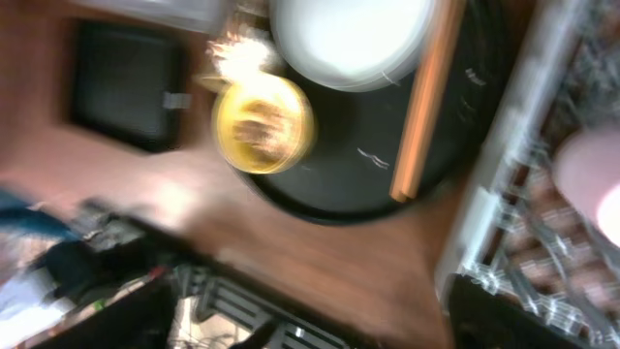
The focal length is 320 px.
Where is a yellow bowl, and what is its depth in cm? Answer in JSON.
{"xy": [269, 88], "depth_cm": 39.4}
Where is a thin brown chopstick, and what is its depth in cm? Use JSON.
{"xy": [429, 83], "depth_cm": 34.4}
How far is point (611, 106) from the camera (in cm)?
27.6
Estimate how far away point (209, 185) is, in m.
0.481
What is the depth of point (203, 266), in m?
0.478
